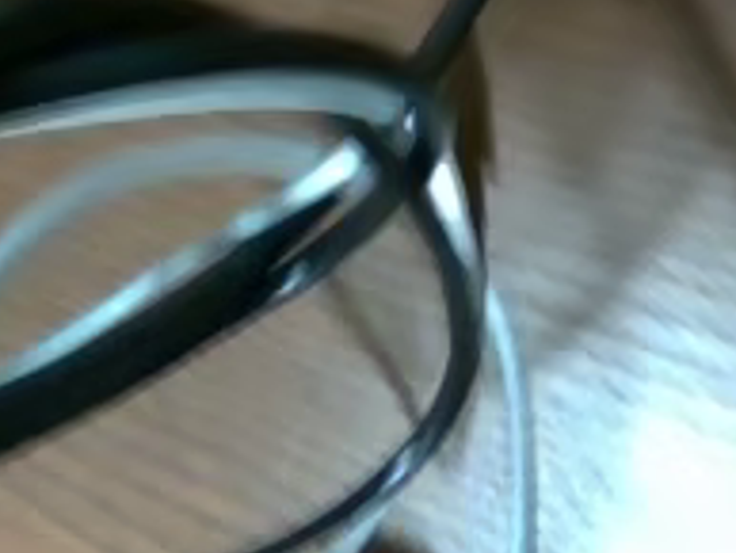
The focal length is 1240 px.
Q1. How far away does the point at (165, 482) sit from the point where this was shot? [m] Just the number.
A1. 0.258

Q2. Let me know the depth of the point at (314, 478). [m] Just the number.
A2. 0.237

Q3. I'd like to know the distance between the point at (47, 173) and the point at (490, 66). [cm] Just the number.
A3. 10.1

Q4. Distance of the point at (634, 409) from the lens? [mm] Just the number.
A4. 201

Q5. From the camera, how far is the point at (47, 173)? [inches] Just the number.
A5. 10.1

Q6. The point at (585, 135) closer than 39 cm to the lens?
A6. yes

